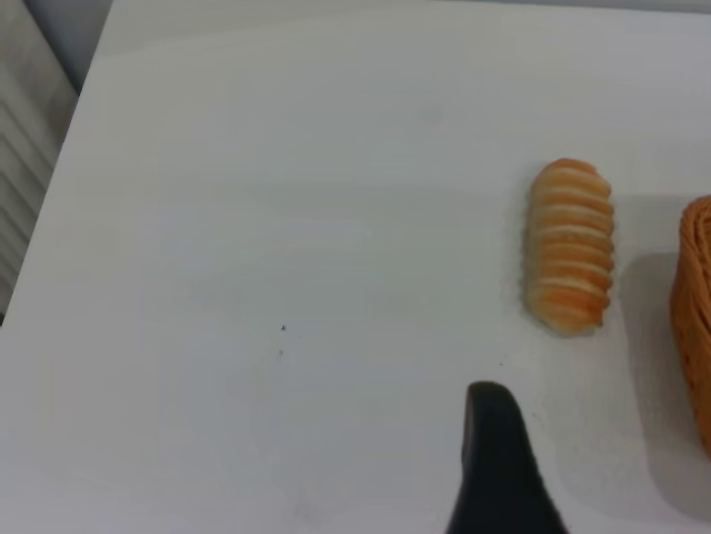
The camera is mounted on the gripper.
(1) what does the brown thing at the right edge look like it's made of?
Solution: woven wicker or something similar
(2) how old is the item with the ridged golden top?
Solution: can't tell from the photo
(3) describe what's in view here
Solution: a ridged, golden-brown piece of bread lies on a mostly bare white surface. part of a brown woven item shows at the right edge, and a dark gripper finger pokes up from the bottom. there are a couple of tiny dark specks on the surface too.
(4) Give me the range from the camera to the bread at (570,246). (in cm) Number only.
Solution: 50.6
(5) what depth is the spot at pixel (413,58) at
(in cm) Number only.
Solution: 63.9
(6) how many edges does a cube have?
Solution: twelve
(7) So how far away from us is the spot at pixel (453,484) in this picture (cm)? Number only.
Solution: 46.2
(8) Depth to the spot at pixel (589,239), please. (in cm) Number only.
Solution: 51.1
